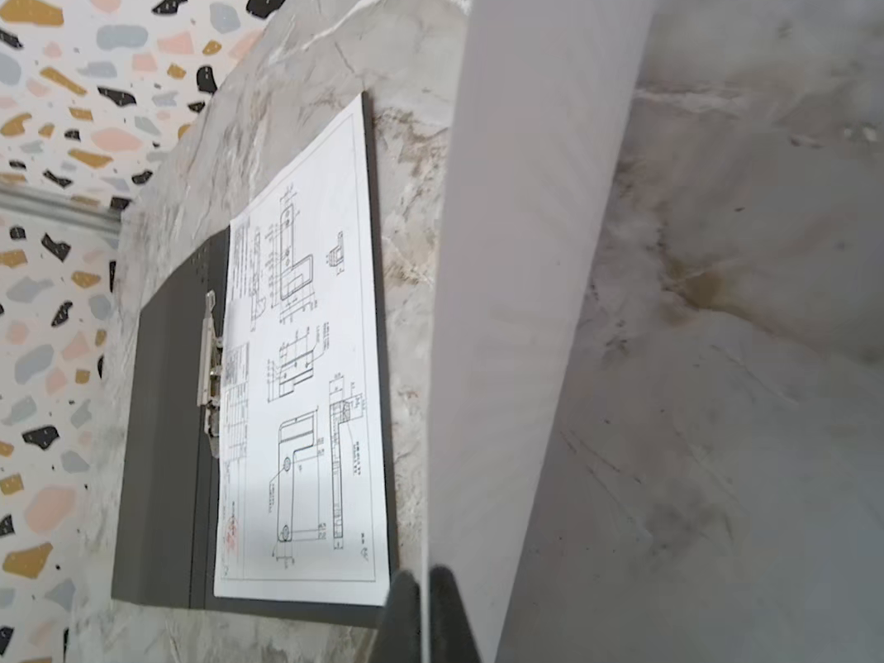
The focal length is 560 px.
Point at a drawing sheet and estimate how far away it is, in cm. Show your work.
Position in the image: (305, 548)
Opposite edges: (301, 600), (316, 138)
Size in the image = √((316 - 301)² + (600 - 138)²) = 462 px
True size ≈ 29.5 cm
Depth = focal length × true size / size in the image = 560 × 29.5 / 462 = 35.8 cm
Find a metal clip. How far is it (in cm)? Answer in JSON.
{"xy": [211, 352], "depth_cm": 48.7}
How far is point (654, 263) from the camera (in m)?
0.207
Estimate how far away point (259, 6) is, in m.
0.579
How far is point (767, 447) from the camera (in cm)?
16.9
